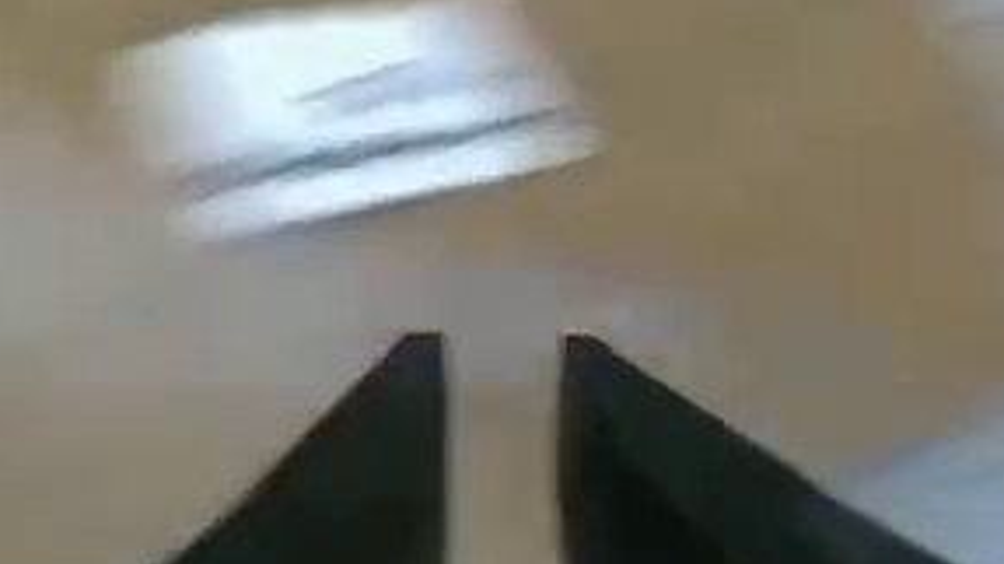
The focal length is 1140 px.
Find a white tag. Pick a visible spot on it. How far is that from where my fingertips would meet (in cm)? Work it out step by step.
Where the fingertips would meet: pixel (503, 381), depth ≈ 11.0 cm
White tag: pixel (313, 113), depth ≈ 17.1 cm
Forward = object depth − fingertip depth = 17.1 − 11.0 = 6.1 cm
Right of the fingertips ≈ -2.3 cm
Down from the fingertips ≈ -2.9 cm
Distance = √(forward² + right² + down²) = √(6.1² + (-2.3)² + (-2.9)²) = 7.1 cm
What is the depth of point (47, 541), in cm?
15.4
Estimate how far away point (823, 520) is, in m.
0.069
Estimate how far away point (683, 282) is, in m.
0.174
